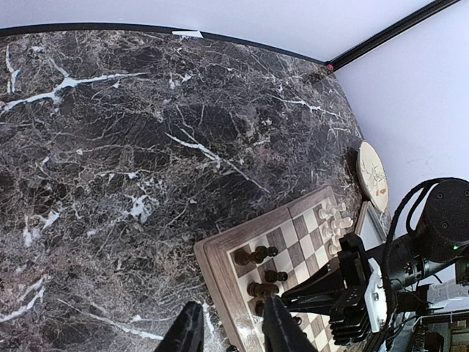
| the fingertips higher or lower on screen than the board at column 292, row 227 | Lower |
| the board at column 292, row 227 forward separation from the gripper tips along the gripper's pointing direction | 21.6 centimetres |
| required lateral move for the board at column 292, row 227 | Right |
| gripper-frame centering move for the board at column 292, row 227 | Right 8.4 centimetres; down 11.4 centimetres |
